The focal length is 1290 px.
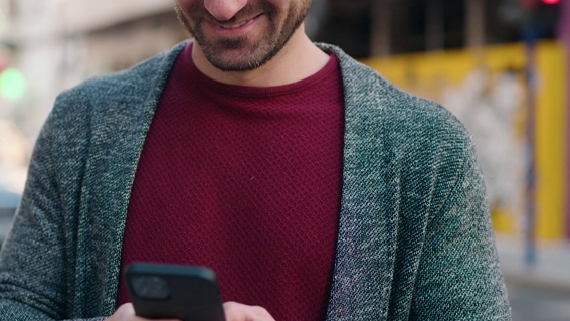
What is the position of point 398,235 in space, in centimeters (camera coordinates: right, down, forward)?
(16, 10, 179)

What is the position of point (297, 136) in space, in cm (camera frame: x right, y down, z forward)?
(2, -3, 183)

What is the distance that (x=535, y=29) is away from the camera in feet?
45.8

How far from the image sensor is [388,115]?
183 cm

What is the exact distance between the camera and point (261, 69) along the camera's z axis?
1.83 metres

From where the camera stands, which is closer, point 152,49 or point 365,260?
point 365,260

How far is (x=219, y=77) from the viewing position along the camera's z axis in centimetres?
186

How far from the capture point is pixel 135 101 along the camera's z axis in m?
1.92

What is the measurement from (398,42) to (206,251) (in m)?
19.8

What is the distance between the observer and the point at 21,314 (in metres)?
1.83

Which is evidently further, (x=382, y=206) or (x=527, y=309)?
(x=527, y=309)

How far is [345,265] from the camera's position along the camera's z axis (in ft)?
5.69

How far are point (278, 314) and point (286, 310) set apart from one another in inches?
0.4

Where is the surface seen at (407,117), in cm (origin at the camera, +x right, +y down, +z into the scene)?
(17, -6, 184)

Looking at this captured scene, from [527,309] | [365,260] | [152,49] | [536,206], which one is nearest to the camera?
[365,260]

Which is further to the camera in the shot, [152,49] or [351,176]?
[152,49]

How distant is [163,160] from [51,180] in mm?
191

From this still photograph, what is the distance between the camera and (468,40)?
1938cm

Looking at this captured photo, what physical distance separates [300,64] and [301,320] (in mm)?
375

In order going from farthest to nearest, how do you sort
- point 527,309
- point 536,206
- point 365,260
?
point 536,206 > point 527,309 > point 365,260

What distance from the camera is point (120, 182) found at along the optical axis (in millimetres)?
1833

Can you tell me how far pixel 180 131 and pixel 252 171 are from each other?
142 millimetres

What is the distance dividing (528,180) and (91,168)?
1307 centimetres
